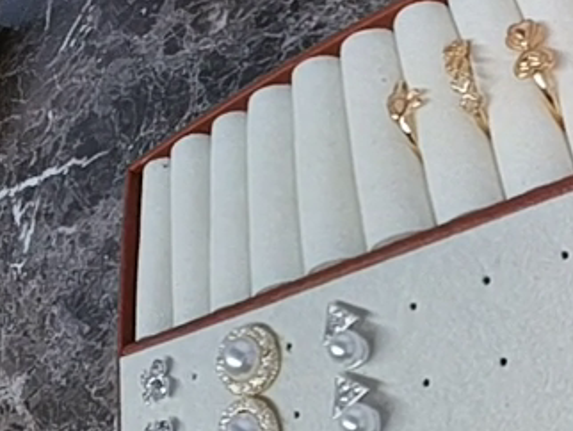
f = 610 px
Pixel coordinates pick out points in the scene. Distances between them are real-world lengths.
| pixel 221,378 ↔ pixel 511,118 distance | 82 mm |
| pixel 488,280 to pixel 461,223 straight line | 12 mm |
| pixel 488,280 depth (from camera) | 100 mm |
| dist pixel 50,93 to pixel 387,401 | 295 mm |
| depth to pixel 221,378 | 131 mm |
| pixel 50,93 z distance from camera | 332 mm |
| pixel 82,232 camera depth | 246 mm |
